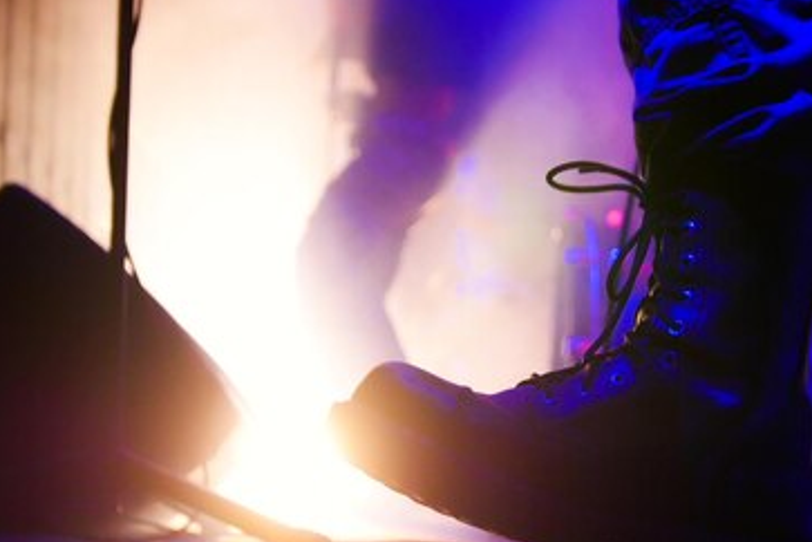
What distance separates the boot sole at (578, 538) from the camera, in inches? That's 29.6in.
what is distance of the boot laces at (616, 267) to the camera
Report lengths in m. The boot laces at (616, 267) sits about 0.860m away.
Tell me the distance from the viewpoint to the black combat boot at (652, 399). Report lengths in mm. I'd say 779mm.
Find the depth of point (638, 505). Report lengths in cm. It's roughly 76.2cm from the lens.
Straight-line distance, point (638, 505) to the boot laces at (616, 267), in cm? About 18.0cm apart.
